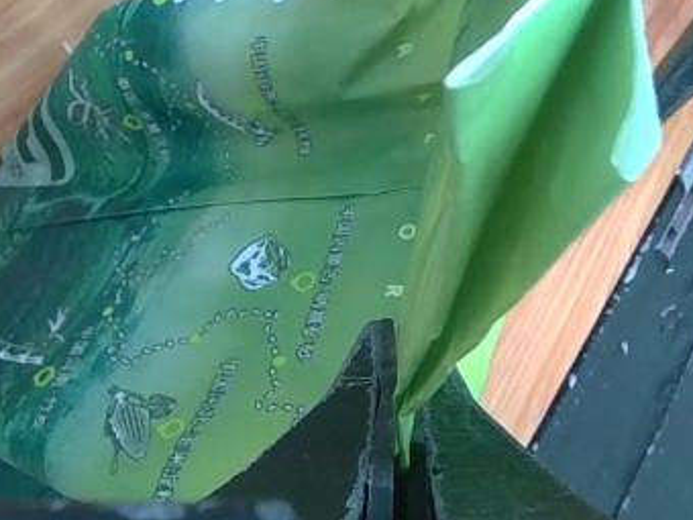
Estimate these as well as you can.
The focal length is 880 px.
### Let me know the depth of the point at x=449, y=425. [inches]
3.9 inches

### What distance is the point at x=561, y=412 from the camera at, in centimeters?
44.1 centimeters

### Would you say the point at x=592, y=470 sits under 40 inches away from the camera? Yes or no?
yes

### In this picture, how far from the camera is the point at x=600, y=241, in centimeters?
47.9 centimeters

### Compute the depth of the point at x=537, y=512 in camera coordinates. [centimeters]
7.6 centimeters

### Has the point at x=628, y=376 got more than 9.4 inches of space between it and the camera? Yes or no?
yes

